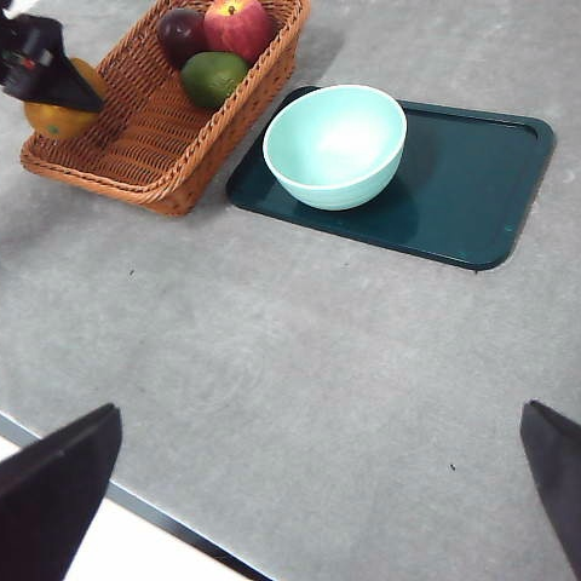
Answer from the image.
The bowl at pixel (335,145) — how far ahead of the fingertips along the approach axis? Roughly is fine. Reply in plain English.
I'd say 412 mm.

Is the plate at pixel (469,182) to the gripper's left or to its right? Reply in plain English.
Pretty sure it's right.

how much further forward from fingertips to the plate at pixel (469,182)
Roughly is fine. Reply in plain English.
365 mm.

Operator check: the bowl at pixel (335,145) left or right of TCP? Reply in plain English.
Right, that's it.

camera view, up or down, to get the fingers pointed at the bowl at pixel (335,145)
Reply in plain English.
Shift up.

